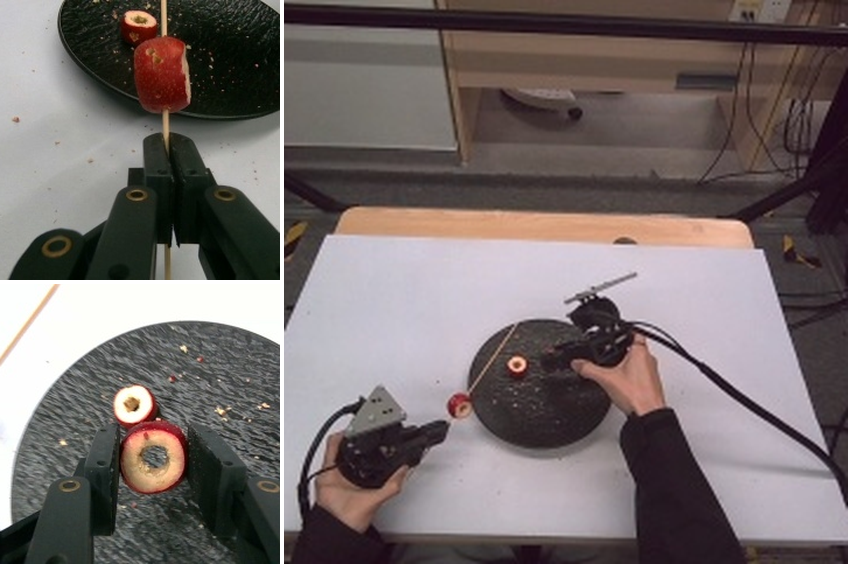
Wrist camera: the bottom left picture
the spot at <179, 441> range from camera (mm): 99
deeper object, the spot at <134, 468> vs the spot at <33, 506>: spot at <33, 506>
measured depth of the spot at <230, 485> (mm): 73
